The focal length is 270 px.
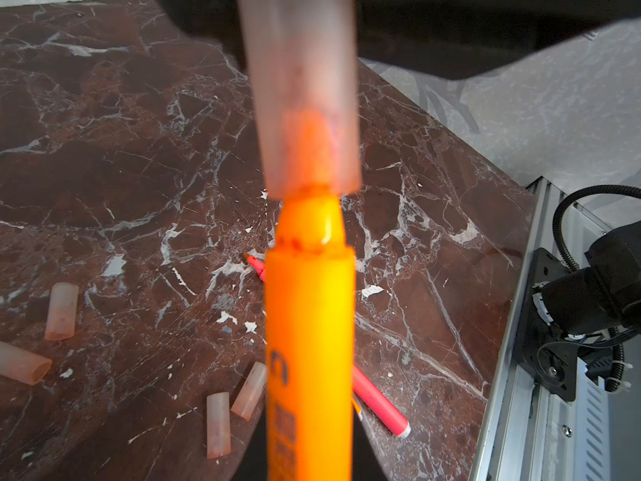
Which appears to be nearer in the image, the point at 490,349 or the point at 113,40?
the point at 490,349

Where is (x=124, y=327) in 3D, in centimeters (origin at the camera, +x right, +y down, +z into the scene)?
(-15.3, 6.4, 20.6)

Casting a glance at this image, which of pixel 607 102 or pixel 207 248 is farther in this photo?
pixel 607 102

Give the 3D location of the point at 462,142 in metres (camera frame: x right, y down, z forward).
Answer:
(0.272, -0.177, 0.529)

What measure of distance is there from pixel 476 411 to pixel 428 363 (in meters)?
0.059

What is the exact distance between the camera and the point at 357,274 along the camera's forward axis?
302mm

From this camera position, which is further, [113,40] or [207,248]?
[113,40]

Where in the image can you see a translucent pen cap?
(303, 104)

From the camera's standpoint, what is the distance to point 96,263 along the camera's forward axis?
221mm

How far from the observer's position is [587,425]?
299 millimetres

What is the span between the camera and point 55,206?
23.2 centimetres

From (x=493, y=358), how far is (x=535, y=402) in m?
0.058

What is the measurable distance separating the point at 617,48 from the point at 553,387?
482mm

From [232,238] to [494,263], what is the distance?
35.3 centimetres

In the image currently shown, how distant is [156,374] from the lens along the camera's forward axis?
0.651 feet

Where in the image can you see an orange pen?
(309, 333)

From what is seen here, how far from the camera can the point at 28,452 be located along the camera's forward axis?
6.27 inches

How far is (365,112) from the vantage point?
0.472 m

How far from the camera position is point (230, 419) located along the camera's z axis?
0.652ft
